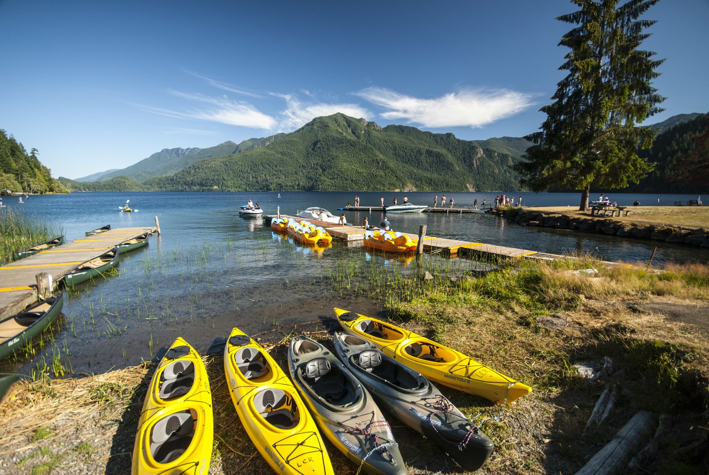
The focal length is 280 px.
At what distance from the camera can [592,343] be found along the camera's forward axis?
6031 millimetres

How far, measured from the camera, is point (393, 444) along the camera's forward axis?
374cm

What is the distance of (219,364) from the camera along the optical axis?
6.66m

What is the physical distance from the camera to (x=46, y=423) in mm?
4641

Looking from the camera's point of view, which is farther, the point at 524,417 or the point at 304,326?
the point at 304,326

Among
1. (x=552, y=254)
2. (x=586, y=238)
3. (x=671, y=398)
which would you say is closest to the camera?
(x=671, y=398)

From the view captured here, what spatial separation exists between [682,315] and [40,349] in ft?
51.2

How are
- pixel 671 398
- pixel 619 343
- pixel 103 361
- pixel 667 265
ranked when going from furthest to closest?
pixel 667 265 → pixel 103 361 → pixel 619 343 → pixel 671 398

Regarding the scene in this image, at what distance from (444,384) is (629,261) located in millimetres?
19741

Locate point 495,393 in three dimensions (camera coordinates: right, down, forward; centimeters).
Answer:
(237, 262, 476)

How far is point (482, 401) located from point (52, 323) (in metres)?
12.8

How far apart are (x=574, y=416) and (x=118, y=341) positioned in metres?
11.0

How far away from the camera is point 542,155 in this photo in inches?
1201

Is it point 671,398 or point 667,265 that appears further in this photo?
point 667,265

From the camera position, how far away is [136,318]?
959cm

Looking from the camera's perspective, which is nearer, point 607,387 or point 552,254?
point 607,387

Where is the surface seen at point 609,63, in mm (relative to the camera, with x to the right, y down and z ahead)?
(23617, -16120, 26219)

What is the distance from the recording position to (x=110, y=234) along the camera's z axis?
23422mm

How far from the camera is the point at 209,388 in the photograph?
5.13 metres

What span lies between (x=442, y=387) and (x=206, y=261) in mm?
15666

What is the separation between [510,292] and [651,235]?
24275mm

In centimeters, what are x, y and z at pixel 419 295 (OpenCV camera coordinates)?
(248, 222, 1079)

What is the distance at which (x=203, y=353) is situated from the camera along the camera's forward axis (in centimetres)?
739
